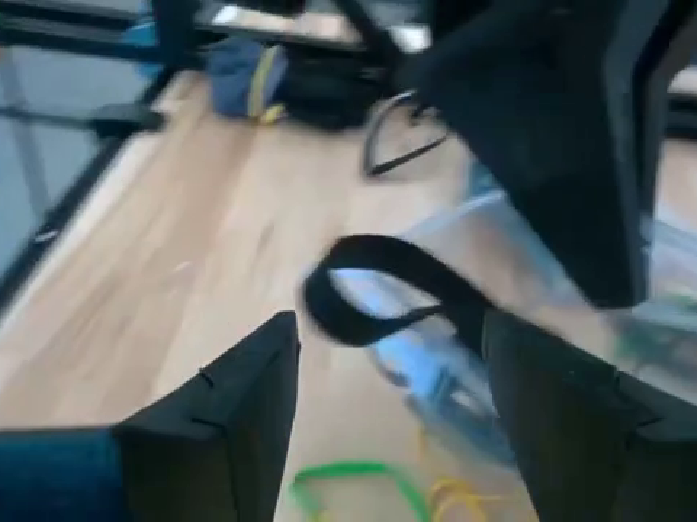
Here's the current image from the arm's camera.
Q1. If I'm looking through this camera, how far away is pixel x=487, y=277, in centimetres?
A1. Approx. 32.3 centimetres

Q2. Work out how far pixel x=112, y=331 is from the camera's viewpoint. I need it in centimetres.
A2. Approx. 26.7 centimetres

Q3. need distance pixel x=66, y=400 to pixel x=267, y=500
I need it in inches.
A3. Approx. 8.1 inches

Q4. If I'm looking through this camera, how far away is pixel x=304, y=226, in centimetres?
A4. Approx. 33.9 centimetres

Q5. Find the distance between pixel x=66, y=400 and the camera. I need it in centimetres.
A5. Approx. 23.8 centimetres

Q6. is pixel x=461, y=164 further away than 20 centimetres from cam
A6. Yes

